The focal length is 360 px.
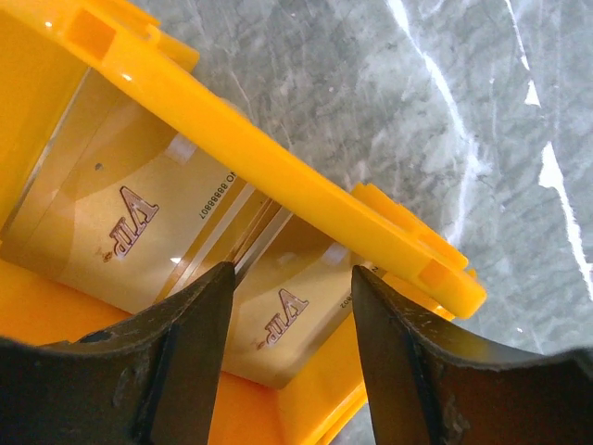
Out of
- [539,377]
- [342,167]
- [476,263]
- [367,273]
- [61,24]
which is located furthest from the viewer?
[476,263]

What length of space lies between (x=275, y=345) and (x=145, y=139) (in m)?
0.11

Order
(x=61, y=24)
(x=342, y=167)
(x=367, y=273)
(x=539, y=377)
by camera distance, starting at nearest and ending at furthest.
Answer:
1. (x=539, y=377)
2. (x=61, y=24)
3. (x=367, y=273)
4. (x=342, y=167)

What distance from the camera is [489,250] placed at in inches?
7.01

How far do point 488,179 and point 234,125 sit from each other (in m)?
0.13

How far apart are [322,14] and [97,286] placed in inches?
5.63

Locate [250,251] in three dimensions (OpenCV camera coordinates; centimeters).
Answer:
(-1.9, 1.1, 15.4)

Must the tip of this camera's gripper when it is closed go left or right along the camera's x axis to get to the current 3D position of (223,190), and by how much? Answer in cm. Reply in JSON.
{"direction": "left", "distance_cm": 3.0}

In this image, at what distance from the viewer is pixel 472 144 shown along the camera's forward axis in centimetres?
15.9

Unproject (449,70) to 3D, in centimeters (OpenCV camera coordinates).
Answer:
(6.3, -6.3, 14.8)

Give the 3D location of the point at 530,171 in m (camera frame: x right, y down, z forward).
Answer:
(0.108, -0.024, 0.166)

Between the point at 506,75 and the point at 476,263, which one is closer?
the point at 506,75

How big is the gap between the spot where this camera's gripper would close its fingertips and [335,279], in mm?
21

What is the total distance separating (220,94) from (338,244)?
0.257 feet

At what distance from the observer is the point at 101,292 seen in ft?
0.50

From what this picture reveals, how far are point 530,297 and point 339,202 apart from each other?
0.16m

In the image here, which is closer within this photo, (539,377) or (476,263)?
(539,377)

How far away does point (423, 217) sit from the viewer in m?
0.17

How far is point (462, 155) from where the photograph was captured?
0.16m

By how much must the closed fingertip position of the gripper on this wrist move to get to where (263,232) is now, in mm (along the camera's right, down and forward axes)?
(-14, -16, 2)

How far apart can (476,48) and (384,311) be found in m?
0.12

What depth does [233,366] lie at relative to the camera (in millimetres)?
171

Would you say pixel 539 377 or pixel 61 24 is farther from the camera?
pixel 61 24

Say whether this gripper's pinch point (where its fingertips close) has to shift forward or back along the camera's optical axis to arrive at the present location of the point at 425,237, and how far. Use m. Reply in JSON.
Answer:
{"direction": "back", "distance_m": 0.028}

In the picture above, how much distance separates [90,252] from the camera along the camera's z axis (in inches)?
5.82

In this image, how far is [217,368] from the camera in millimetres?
113

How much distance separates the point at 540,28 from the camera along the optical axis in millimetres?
145
